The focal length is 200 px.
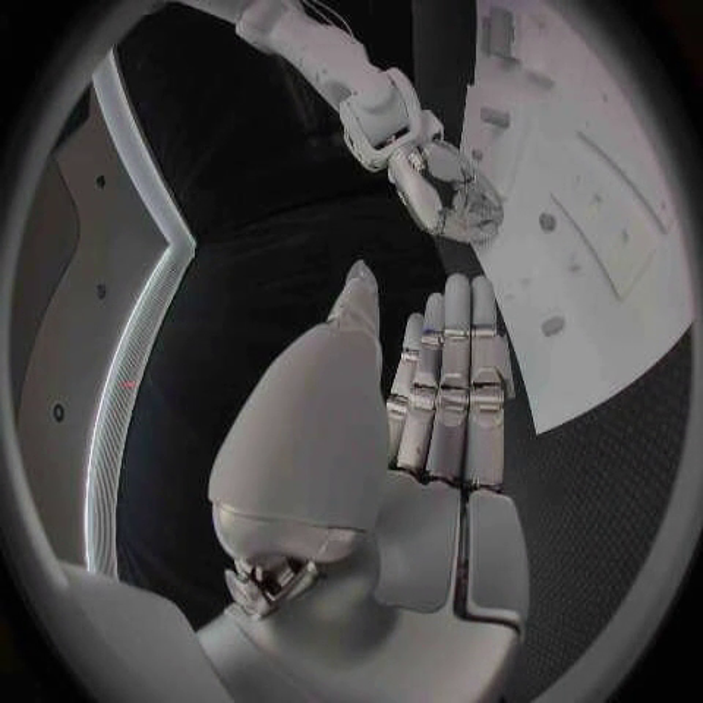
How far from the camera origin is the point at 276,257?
1.130m

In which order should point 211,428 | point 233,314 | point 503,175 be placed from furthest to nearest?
point 233,314, point 211,428, point 503,175

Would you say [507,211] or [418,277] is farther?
[418,277]

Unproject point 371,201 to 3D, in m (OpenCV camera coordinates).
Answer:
(0.115, -0.831, 1.253)

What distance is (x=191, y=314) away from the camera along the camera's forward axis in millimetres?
1067

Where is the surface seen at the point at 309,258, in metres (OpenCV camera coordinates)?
(-0.250, -0.414, 1.067)

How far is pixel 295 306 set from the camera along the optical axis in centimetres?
92.6

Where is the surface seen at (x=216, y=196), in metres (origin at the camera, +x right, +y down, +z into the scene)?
(-1.084, -0.967, 1.182)

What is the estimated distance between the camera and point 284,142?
0.979 m

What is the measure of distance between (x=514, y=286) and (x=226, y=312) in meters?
1.234

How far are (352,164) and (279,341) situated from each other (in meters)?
1.042

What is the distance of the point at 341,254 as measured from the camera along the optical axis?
3.411 ft

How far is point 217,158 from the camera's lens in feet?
3.190

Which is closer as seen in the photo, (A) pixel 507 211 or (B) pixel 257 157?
(A) pixel 507 211

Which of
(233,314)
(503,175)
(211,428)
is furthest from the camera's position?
(233,314)

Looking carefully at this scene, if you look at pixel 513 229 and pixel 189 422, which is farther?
pixel 189 422

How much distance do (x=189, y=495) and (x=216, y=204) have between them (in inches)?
63.77

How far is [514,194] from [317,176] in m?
1.356

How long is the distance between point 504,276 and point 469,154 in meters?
0.173

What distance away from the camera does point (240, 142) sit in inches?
36.53

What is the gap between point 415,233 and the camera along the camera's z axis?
1.048 meters

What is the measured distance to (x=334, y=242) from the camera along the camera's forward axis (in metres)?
1.096

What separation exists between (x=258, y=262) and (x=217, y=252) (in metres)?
0.565
